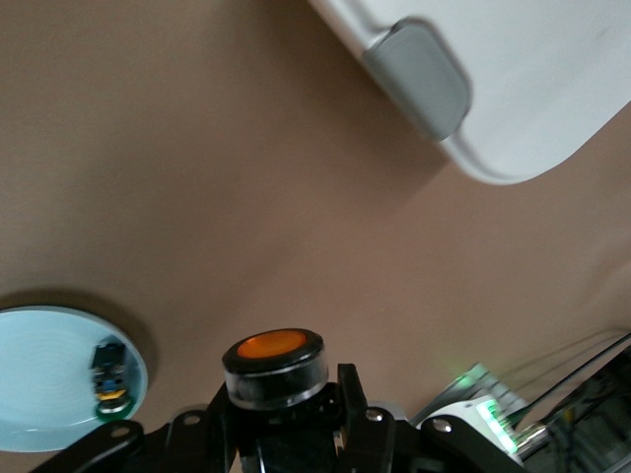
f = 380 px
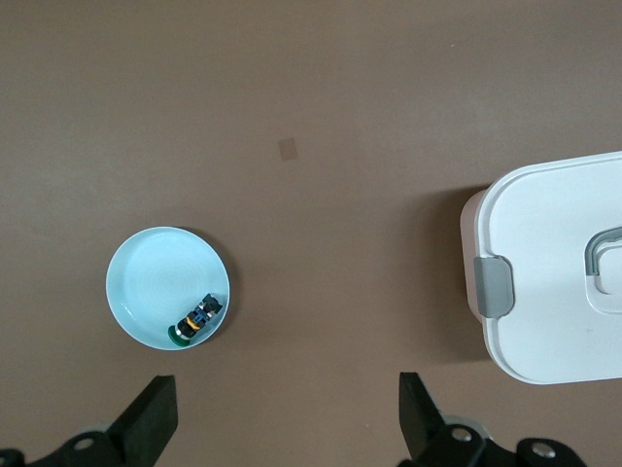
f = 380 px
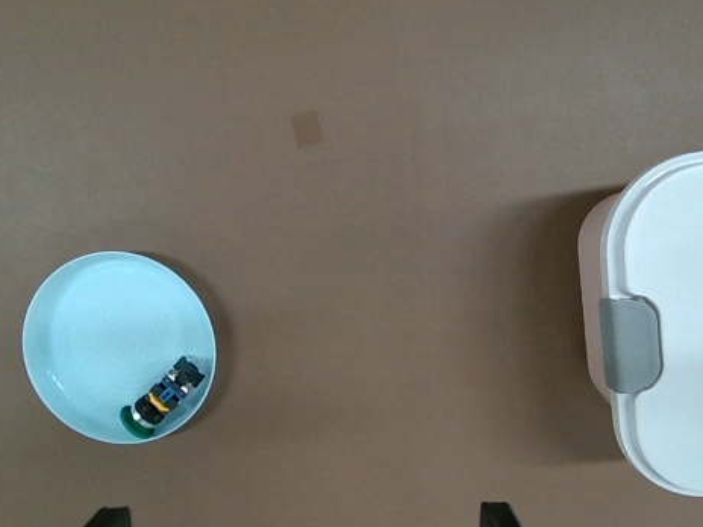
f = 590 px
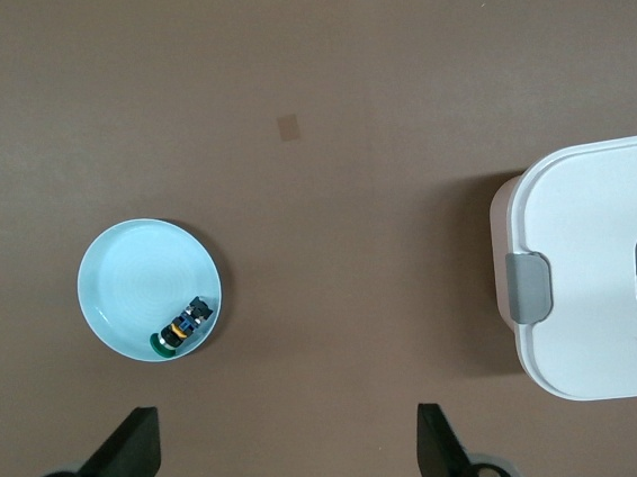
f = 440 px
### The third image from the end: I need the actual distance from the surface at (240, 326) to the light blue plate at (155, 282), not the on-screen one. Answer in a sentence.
Measured point to point, the surface at (240, 326) and the light blue plate at (155, 282) are 143 millimeters apart.

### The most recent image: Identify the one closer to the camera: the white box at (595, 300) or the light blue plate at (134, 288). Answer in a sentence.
Checking the white box at (595, 300) against the light blue plate at (134, 288), the one with less depth is the white box.

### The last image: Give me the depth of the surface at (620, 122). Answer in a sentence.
Seen from the camera, the surface at (620, 122) lies at a depth of 511 millimeters.

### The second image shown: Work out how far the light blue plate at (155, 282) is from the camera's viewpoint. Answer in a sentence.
From the lens, the light blue plate at (155, 282) is about 566 millimeters away.

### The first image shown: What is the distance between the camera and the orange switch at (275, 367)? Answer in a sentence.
The range from the camera to the orange switch at (275, 367) is 121 millimeters.

